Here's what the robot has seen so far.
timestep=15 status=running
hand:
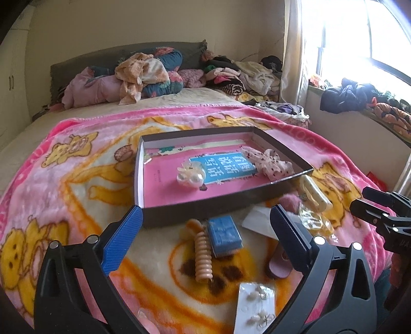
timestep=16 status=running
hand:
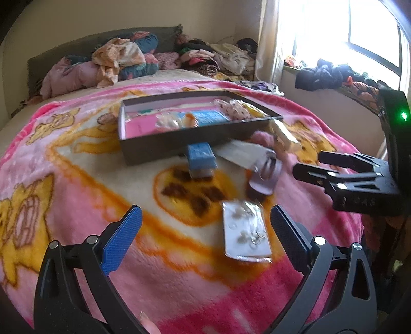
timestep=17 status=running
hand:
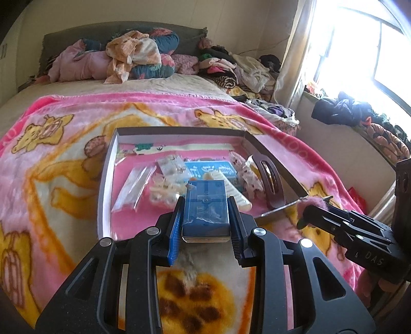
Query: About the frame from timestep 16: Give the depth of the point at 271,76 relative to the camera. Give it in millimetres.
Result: about 1531 mm
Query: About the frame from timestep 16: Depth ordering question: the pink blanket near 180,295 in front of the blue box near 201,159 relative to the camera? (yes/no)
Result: yes
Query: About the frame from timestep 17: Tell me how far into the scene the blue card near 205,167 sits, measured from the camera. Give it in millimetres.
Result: about 284 mm
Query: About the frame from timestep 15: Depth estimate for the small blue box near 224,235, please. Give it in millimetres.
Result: about 156 mm
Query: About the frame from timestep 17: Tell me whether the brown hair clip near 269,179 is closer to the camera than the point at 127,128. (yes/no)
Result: yes
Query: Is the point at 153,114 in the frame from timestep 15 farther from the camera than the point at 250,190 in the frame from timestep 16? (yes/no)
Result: yes
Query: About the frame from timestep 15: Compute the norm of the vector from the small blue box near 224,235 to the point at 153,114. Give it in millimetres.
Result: about 562 mm
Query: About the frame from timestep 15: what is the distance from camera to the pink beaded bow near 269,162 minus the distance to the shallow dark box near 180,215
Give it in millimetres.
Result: about 64 mm
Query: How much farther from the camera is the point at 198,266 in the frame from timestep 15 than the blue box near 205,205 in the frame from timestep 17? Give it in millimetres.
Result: 35 mm
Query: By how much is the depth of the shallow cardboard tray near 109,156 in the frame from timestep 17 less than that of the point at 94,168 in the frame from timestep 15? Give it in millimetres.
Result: 68 mm
